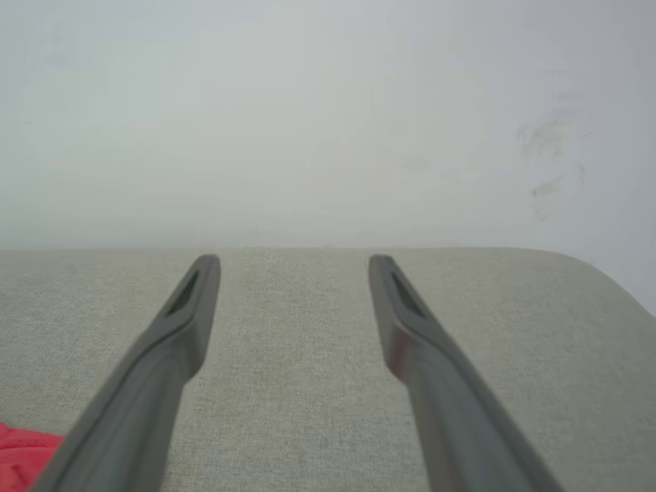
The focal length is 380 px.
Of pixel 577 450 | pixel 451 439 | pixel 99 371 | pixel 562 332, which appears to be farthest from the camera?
pixel 562 332

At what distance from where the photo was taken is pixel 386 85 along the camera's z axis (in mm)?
564

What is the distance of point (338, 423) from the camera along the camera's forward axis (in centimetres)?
27.1

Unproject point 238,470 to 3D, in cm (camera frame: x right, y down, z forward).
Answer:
(-5.8, 14.6, 23.8)

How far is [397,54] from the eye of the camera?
0.546 meters

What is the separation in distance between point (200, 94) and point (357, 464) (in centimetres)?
54.0

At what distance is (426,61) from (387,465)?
51.8 cm

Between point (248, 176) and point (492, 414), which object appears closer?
point (492, 414)

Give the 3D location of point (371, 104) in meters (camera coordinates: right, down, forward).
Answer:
(0.064, -0.214, 0.577)

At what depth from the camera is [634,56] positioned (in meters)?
0.547

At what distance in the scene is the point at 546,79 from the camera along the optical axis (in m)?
0.562

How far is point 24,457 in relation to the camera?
21.9cm

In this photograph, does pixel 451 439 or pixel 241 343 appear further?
pixel 241 343

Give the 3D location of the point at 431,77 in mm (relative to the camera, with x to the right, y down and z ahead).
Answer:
(149, -246, 560)

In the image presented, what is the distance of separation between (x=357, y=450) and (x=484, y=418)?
0.219 meters

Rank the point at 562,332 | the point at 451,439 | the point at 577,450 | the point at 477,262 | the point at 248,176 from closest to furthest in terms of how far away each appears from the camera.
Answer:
the point at 451,439, the point at 577,450, the point at 562,332, the point at 477,262, the point at 248,176

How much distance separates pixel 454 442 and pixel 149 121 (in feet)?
2.122

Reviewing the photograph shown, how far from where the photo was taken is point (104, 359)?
315mm

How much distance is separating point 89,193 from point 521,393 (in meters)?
0.699

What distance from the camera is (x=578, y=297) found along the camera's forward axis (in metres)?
0.414

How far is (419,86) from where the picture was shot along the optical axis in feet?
1.856

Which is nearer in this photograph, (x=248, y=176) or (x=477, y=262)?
(x=477, y=262)

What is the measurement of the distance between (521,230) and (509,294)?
0.991 ft
